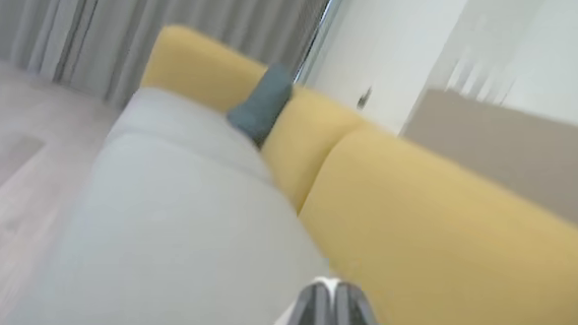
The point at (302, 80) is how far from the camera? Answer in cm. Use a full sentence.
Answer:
The distance between the lens and the point at (302, 80) is 367.1cm.
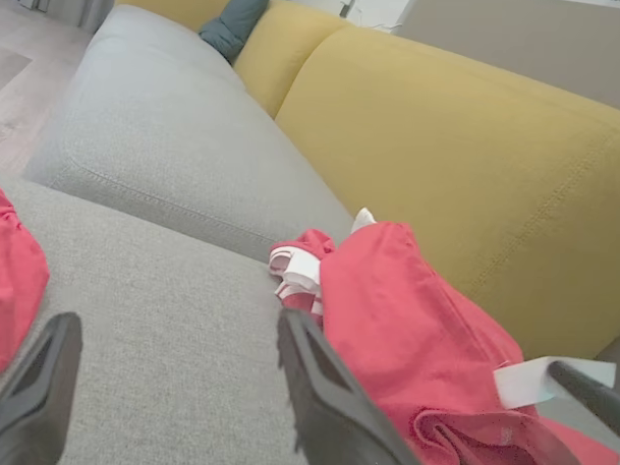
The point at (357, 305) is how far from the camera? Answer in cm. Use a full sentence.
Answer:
The distance between the lens and the point at (357, 305) is 37.5cm.
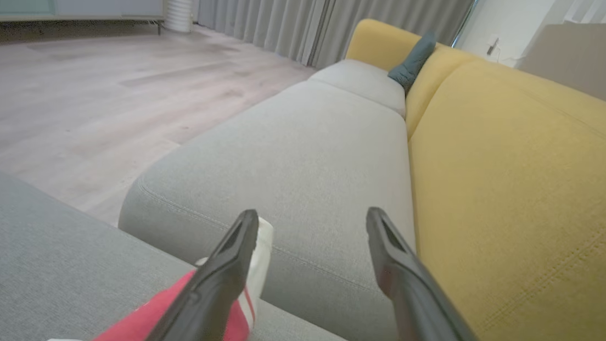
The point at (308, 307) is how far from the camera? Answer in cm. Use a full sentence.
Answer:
The distance between the lens and the point at (308, 307) is 41.4cm.
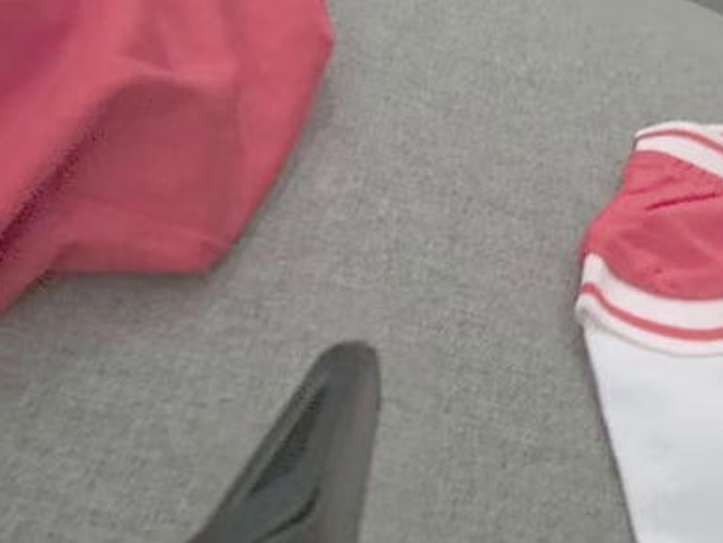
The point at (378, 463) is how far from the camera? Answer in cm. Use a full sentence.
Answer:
The distance between the lens and the point at (378, 463) is 17.0cm.
